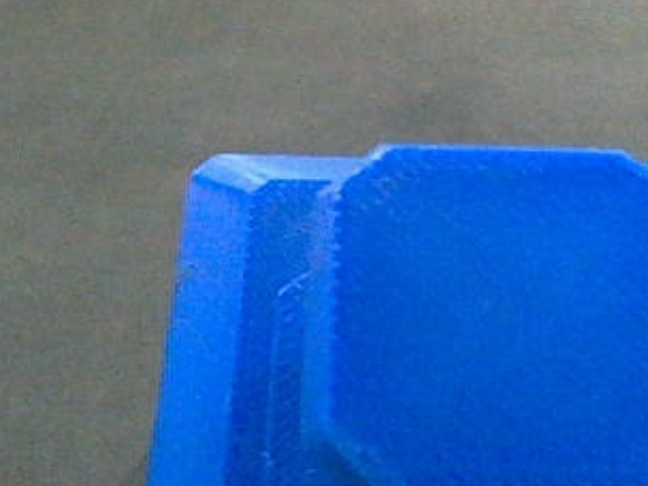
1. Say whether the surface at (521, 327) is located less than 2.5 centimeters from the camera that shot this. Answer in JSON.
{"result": false}
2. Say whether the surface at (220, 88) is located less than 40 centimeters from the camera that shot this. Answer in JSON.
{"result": false}
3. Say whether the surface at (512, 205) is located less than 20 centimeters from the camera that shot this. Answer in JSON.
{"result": true}
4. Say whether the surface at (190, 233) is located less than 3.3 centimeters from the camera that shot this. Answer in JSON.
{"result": false}
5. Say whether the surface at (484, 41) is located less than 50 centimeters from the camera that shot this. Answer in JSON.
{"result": false}
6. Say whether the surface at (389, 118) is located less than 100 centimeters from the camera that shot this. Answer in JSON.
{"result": true}
